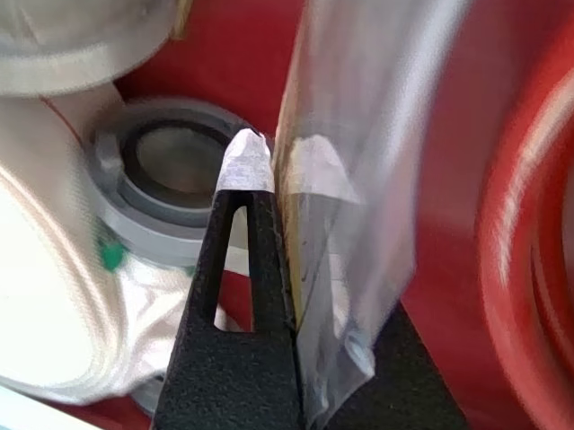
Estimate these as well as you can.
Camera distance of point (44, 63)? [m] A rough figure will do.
0.20 m
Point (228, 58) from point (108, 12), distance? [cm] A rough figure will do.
12 cm
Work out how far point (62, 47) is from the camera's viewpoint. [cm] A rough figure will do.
20 cm
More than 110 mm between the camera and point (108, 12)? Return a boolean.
True
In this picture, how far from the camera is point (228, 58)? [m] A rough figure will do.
0.32 m
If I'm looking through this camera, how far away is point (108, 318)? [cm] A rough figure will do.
34 cm
